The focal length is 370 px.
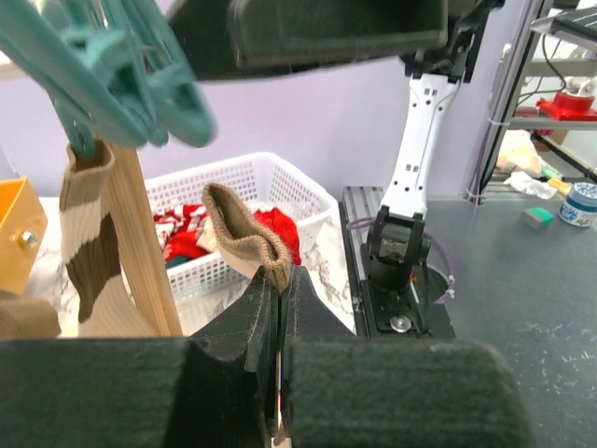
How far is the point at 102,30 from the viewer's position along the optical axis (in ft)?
0.32

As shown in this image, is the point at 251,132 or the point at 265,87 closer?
the point at 265,87

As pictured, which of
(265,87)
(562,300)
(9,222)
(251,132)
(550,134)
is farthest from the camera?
(550,134)

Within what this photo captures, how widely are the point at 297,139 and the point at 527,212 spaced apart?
20.08 inches

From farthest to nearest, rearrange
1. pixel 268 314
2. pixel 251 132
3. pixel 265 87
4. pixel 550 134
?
pixel 550 134
pixel 251 132
pixel 265 87
pixel 268 314

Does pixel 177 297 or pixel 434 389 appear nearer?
pixel 434 389

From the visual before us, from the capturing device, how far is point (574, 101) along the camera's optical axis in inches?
46.51

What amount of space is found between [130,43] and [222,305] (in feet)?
1.67

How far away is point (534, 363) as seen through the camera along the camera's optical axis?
0.50 meters

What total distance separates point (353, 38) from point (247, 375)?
106mm

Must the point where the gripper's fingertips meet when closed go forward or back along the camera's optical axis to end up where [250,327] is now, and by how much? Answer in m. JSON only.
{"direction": "back", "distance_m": 0.065}

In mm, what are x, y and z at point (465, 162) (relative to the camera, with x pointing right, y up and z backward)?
(360, 145, -802)

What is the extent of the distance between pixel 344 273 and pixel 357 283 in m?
0.03

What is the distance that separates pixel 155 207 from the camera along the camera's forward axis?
0.69 metres

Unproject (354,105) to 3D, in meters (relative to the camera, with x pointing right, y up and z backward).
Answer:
(0.107, 0.250, -0.745)

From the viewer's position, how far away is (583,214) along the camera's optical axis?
0.73 m

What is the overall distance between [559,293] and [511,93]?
0.37 m

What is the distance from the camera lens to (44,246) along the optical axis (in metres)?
0.68

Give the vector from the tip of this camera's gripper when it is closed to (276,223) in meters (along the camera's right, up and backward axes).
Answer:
(-0.031, 0.026, -0.399)

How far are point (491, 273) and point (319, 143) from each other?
42.4 centimetres

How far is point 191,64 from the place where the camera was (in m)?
0.14

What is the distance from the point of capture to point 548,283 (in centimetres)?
62.4

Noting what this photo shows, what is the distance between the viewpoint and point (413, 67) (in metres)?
0.49

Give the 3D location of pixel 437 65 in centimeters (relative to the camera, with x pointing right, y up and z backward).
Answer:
(17.7, 21.2, -47.2)

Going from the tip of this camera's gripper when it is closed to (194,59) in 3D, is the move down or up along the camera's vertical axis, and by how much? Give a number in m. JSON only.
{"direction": "up", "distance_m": 0.084}

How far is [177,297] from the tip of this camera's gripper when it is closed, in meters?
0.44

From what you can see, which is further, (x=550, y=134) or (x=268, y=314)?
(x=550, y=134)
